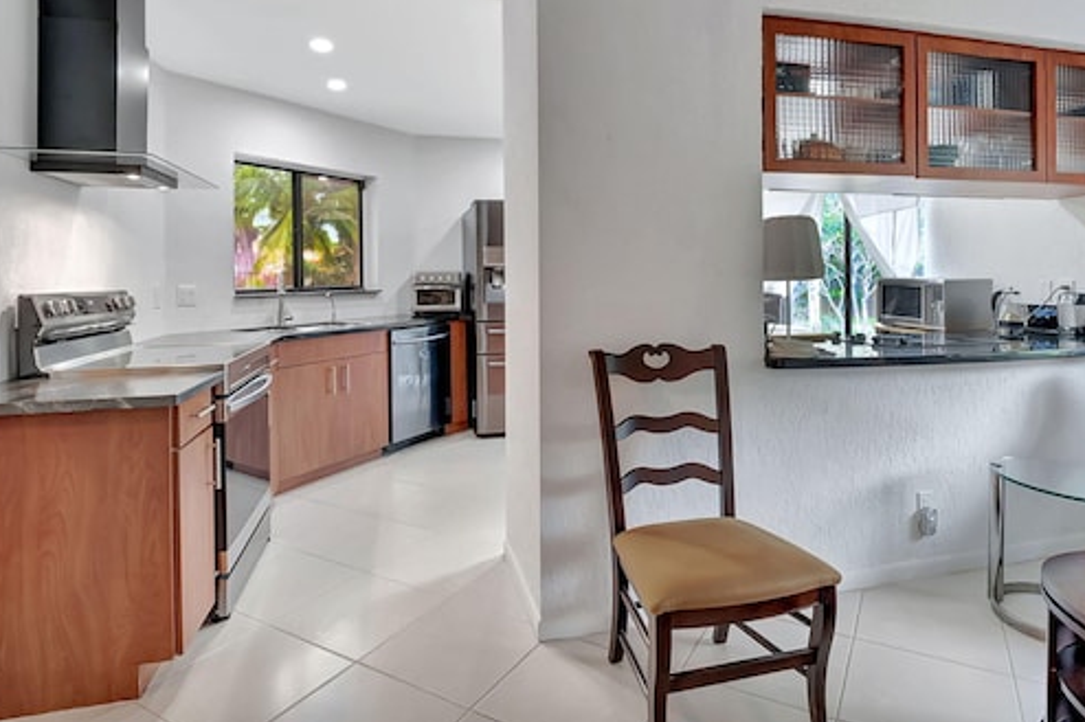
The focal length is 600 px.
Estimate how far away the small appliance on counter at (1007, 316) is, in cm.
323.4
